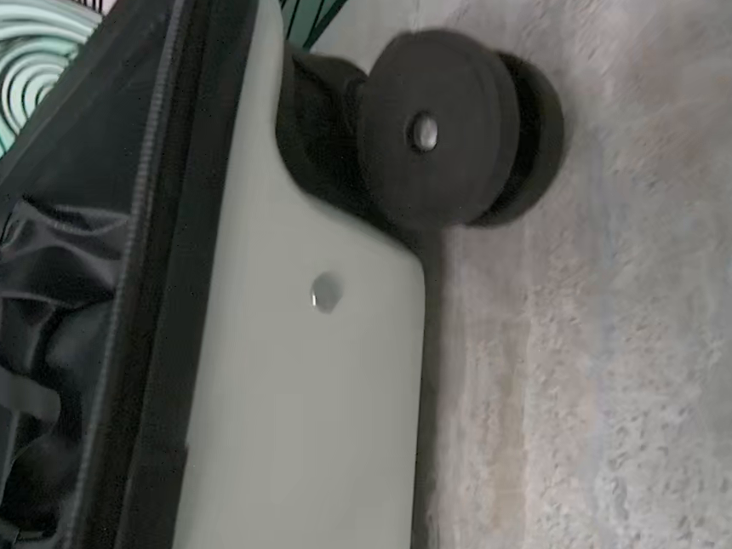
<question>i wonder if the black wheel at x=438, y=133 is wider than 90 mm
Reply YES or NO.</question>
<answer>NO</answer>
<question>Find the distance between the black wheel at x=438, y=133 and the camera. Answer in a sentence.</question>
<answer>The black wheel at x=438, y=133 lies at roughly 186 mm from the camera.</answer>
